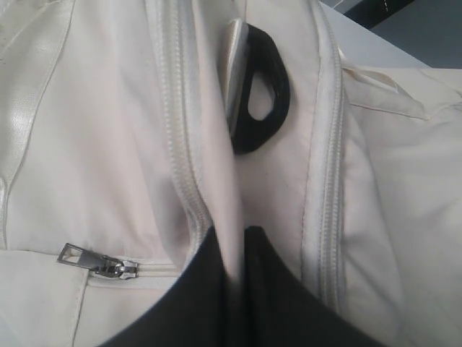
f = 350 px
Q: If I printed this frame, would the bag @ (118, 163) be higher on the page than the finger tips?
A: yes
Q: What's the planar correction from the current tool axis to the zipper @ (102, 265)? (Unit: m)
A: left 0.071 / down 0.051
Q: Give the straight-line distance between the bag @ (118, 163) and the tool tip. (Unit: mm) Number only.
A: 130
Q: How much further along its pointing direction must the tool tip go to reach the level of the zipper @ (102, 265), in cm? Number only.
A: 6.0
